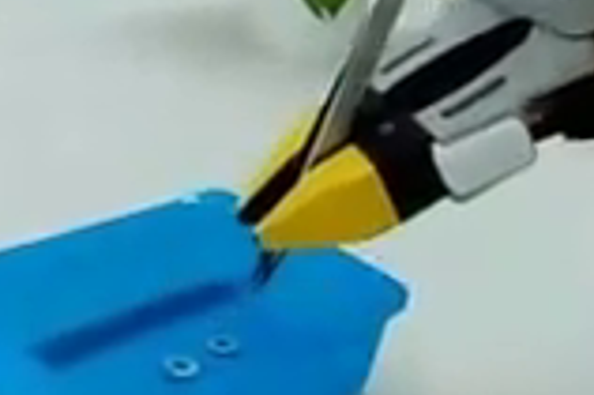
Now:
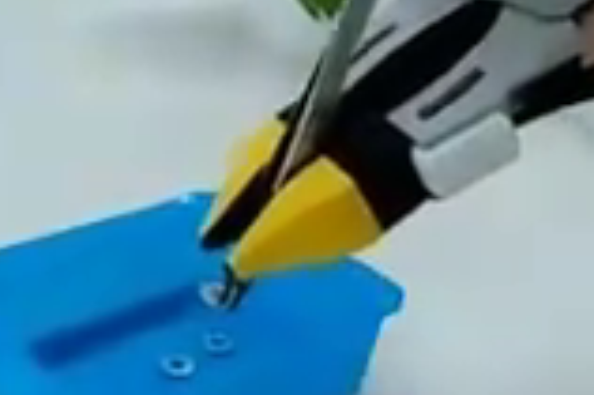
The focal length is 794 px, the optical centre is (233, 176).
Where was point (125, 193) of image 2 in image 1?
[129, 193]
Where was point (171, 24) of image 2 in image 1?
[174, 23]
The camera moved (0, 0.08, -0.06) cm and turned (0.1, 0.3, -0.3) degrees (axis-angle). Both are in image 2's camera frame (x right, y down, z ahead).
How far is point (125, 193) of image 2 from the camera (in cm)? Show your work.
In image 1: (129, 193)
Lens distortion: small
With the camera's turn undone = (129, 193) rotated by (-0.1, -0.3, 0.3) degrees = (125, 194)
Disparity in y = 194 - 193 = 1 px, too small to triangulate
Depth ≈ 50.5 cm
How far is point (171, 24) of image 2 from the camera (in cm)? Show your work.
In image 1: (174, 23)
Lens distortion: small
With the camera's turn undone = (174, 23) rotated by (-0.1, -0.3, 0.3) degrees = (171, 24)
Disparity in x = 171 - 171 = 0 px, too small to triangulate
Depth ≈ 92.1 cm
